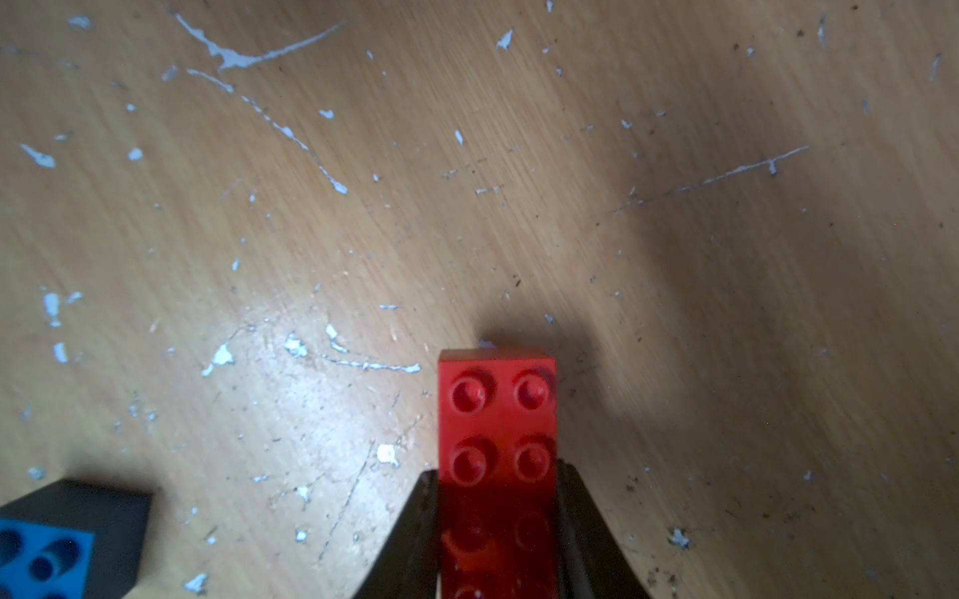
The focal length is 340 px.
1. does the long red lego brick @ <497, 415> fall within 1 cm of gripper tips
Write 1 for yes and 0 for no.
0
